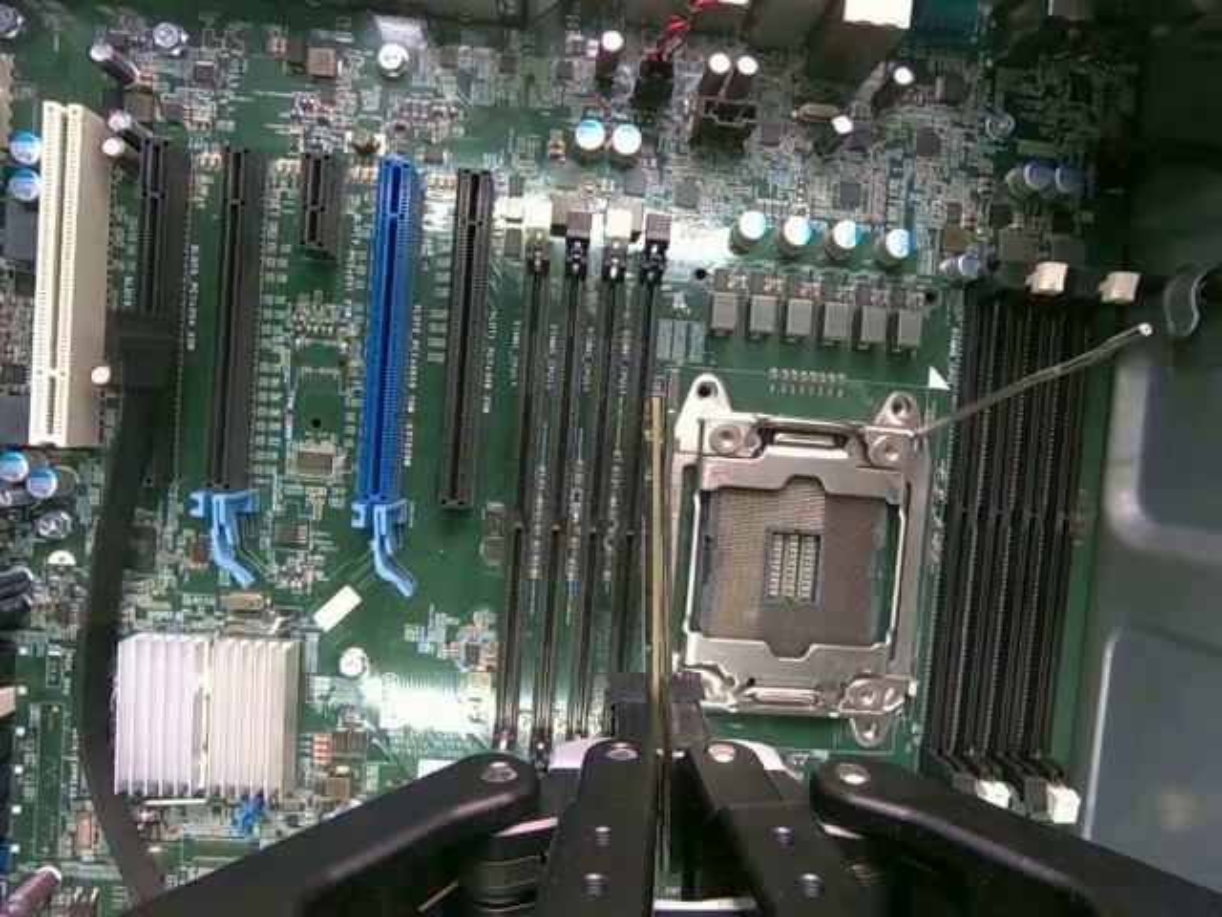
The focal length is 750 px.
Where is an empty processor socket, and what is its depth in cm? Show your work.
Pixel: (793, 554)
Edge pixels: (780, 713), (807, 418)
Size in pixels = sqrt((807 - 780)**2 + (713 - 418)**2) = 296 px
Physical size ~ 8.3 cm
Depth = focal length * physical size / size in pixels = 750 * 8.3 / 296 = 21.0 cm
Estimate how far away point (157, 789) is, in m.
0.202
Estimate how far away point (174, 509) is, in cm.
20.5
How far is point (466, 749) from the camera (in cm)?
21.3
